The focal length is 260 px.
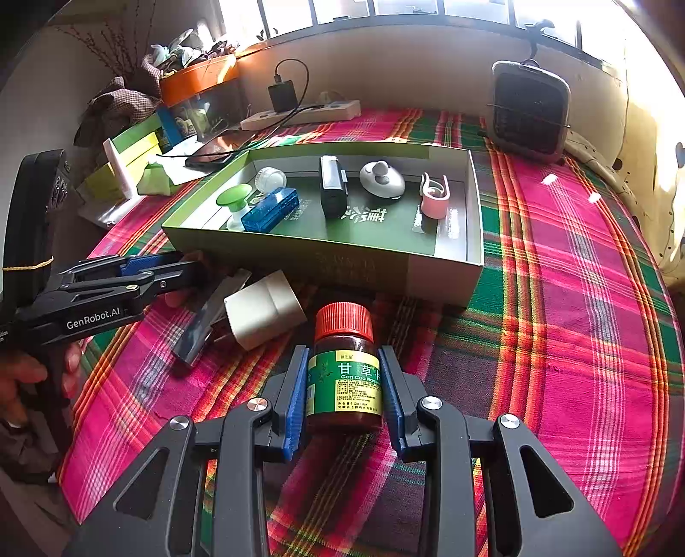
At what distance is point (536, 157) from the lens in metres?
0.25

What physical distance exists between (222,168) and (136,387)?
32.9 cm

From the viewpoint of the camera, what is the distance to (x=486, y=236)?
173mm

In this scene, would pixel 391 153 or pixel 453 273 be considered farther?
pixel 391 153

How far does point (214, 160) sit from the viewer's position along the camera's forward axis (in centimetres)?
34.1

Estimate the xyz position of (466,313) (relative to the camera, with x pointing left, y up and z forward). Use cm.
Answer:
(-7.1, -1.5, 13.6)

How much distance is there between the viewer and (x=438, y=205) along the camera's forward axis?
0.18 metres

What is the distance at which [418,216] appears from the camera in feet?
0.63

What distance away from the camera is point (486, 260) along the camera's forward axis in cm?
15.8

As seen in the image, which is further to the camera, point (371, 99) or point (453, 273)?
point (371, 99)

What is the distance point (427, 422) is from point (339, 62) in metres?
0.63

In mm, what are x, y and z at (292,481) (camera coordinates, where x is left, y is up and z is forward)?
(22, -88, 94)

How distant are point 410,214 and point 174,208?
297mm

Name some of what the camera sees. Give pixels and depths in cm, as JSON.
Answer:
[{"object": "brown medicine bottle", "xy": [345, 377], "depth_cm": 9.5}]

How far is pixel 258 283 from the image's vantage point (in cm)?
14.7

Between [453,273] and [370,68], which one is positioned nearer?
[453,273]

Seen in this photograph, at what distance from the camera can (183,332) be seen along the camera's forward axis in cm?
14.5

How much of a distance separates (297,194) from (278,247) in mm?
110
